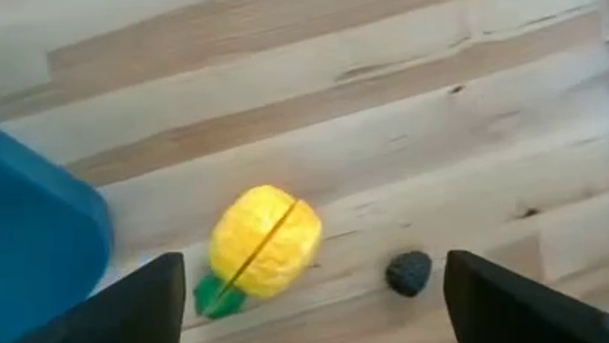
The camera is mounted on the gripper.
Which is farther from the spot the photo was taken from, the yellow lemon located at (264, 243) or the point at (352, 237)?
the point at (352, 237)

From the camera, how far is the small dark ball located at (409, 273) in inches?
around 10.7 in

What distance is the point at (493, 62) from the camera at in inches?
around 11.3 in

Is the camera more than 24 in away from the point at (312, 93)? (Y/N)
N

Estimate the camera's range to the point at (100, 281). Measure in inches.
around 10.1 in

